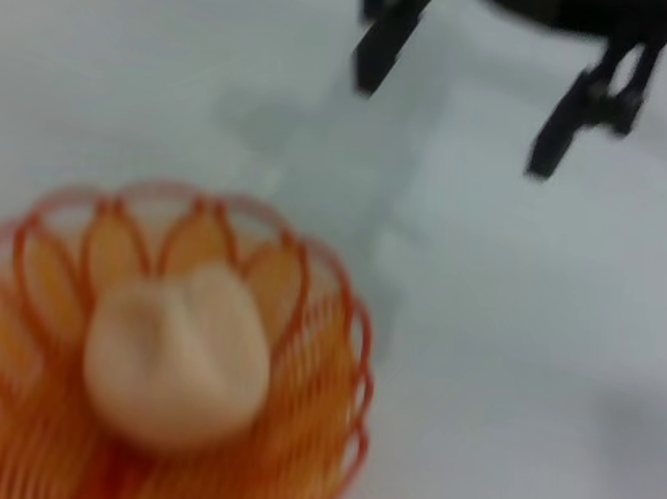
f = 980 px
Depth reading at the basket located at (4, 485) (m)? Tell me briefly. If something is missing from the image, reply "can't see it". The camera is separated from the basket located at (4, 485) by 0.273 metres.
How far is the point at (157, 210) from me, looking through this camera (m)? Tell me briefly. In this image, the depth of the point at (157, 210) is roughly 0.347 metres.
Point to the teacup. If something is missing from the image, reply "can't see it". can't see it
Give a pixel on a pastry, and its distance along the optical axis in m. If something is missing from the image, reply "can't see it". (178, 359), 0.278 metres
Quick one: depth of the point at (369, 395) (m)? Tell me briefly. The point at (369, 395) is at a depth of 0.296 metres.
